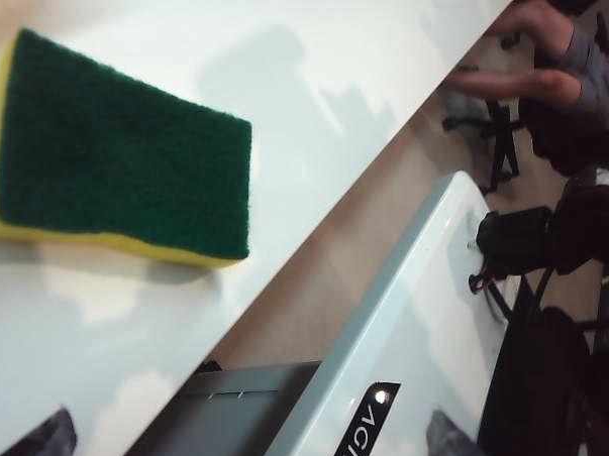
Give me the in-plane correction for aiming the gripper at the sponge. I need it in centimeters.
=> 6.4 cm to the left, 2.5 cm up
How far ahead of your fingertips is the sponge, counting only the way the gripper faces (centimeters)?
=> approximately 9.8 cm
